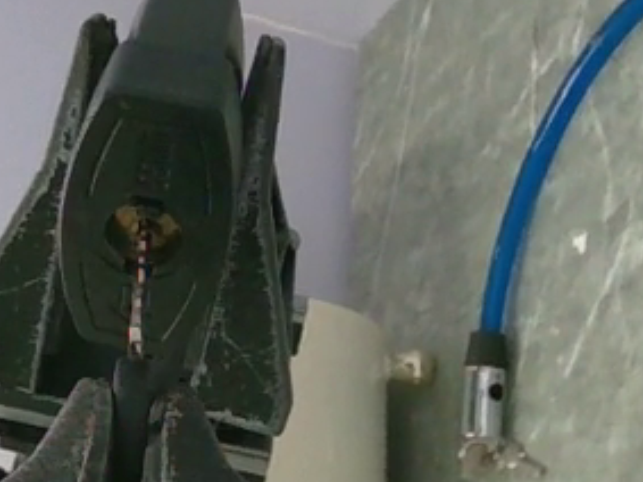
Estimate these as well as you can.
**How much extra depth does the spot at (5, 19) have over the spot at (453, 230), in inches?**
Looks like 5.9 in.

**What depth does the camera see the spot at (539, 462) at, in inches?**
Around 21.1 in.

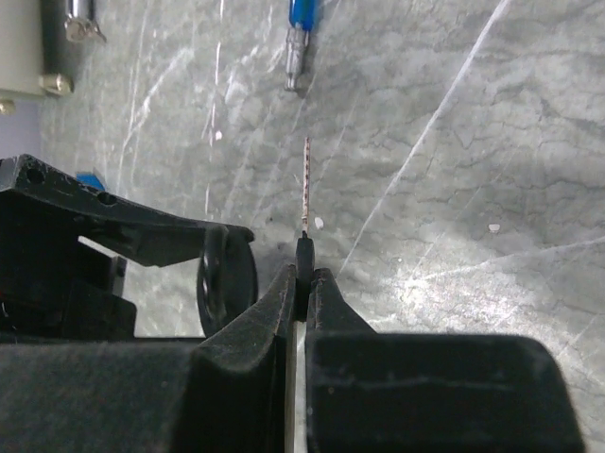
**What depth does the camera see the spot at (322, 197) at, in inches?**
Around 8.9 in.

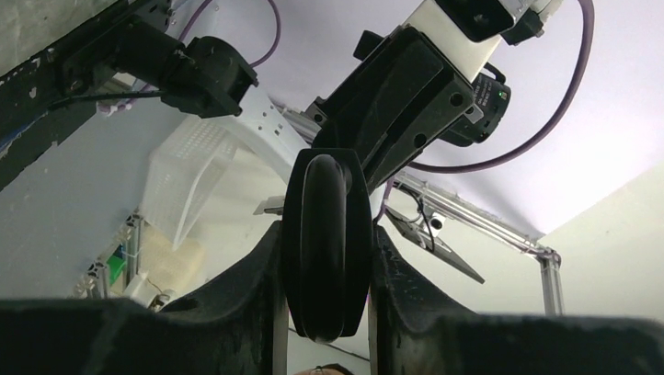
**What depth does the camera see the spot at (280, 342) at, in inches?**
Around 3.9 in.

